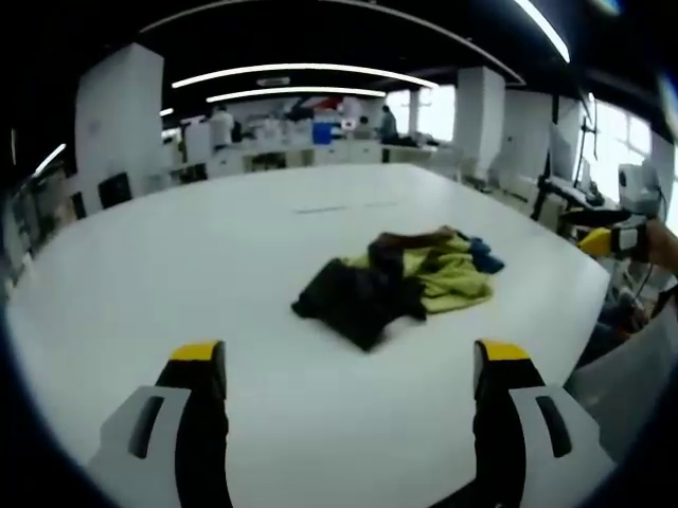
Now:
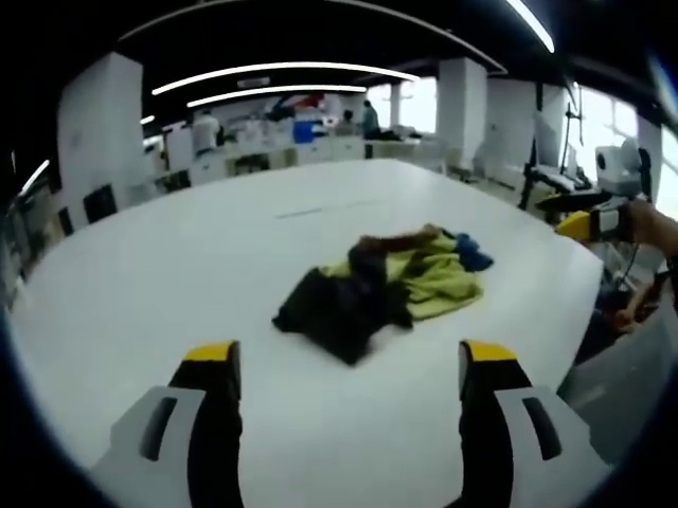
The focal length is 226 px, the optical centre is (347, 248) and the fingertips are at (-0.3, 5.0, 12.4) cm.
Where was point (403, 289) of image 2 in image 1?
[418, 284]
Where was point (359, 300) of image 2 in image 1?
[377, 291]
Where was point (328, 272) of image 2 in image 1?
[349, 263]
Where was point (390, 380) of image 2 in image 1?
[403, 368]
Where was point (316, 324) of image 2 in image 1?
[334, 311]
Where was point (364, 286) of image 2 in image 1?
[383, 278]
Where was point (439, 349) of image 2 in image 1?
[451, 342]
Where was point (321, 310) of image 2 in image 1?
[340, 298]
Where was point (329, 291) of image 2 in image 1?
[349, 281]
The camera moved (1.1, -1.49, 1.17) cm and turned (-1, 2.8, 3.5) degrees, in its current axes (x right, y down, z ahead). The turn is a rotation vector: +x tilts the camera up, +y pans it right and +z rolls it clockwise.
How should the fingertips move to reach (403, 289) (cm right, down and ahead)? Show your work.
In image 1: (418, 284)
Lens distortion: small
With the camera's turn undone = (418, 284) rotated by (1, -2.8, -3.5) degrees = (408, 275)
Parallax in y = 275 - 289 = -14 px
Pixels from centre = 275 - 248 = 27 px
Depth = (focal length * move down - pixels from centre * move ahead) / parallax = (226 * (-1.49) - 27 * 1.17) / (-14) = (-336.74 - 31.59) / (-14) = -368.33 / (-14) = 26.3 cm
Right of the camera ~ 6.7 cm
Down from the camera ~ 4.9 cm
Offset = (right, down, depth) - fingertips = (6.7, 4.9, 26.3) - (-0.3, 5.0, 12.4) = (7.0, -0.1, 13.9) cm
Between the fingers? no
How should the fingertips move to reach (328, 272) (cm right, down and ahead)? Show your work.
In image 1: (349, 263)
Lens distortion: small
With the camera's turn undone = (349, 263) rotated by (1, -2.8, -3.5) degrees = (339, 259)
Parallax in y = 259 - 272 = -13 px
Pixels from centre = 259 - 248 = 11 px
Depth = (focal length * move down - pixels from centre * move ahead) / parallax = (226 * (-1.49) - 11 * 1.17) / (-13) = (-336.74 - 12.87) / (-13) = -349.61 / (-13) = 26.9 cm
Right of the camera = (x - centre x) * depth / focal length = (328 - 347) * 26.9 / 226 = -2.3 cm
Down from the camera = (y - centre y) * depth / focal length = (272 - 248) * 26.9 / 226 = 2.9 cm
Offset = (right, down, depth) - fingertips = (-2.3, 2.9, 26.9) - (-0.3, 5.0, 12.4) = (-2.0, -2.1, 14.5) cm
Between the fingers? no
